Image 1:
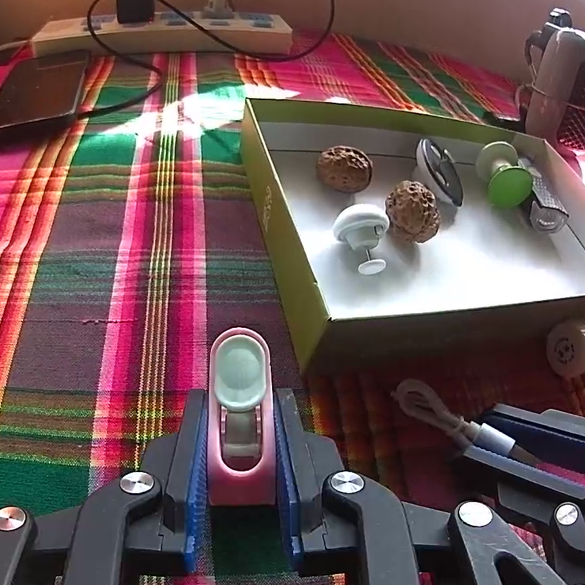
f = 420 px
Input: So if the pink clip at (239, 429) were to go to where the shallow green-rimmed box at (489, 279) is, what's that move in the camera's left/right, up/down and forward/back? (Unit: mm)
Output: 131 to the right; 43 up; 86 forward
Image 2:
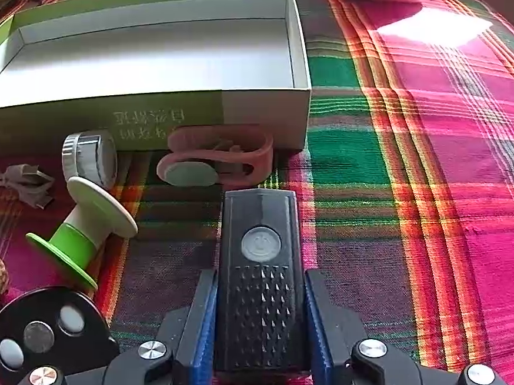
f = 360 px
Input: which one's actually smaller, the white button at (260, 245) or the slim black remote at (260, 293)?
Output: white button
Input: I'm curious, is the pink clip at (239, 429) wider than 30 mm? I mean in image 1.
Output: nope
